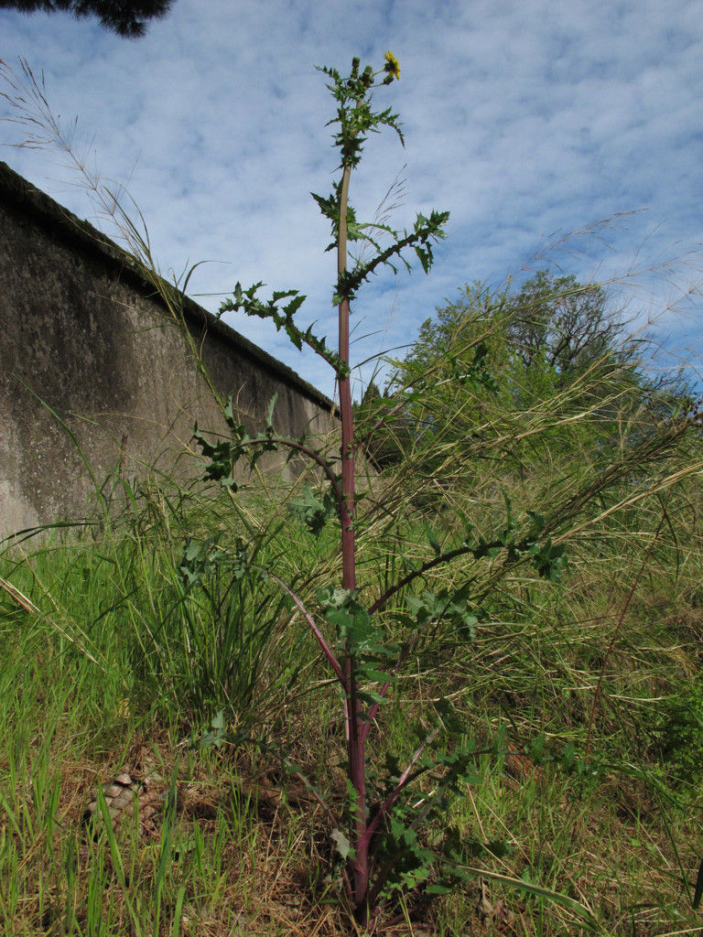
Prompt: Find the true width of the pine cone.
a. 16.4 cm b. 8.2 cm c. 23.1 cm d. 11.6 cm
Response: b

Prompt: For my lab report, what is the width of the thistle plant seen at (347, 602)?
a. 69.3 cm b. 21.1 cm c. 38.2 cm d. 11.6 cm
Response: c

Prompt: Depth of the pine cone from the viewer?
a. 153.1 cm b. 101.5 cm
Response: b

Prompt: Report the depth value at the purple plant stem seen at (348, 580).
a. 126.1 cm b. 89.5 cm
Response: b

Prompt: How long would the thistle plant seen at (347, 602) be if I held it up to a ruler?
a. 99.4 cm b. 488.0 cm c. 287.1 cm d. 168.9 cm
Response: a

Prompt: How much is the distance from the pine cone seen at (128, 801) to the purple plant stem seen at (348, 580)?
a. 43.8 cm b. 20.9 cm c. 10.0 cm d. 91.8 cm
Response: a

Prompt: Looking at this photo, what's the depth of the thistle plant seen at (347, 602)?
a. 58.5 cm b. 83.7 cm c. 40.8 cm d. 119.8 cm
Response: b

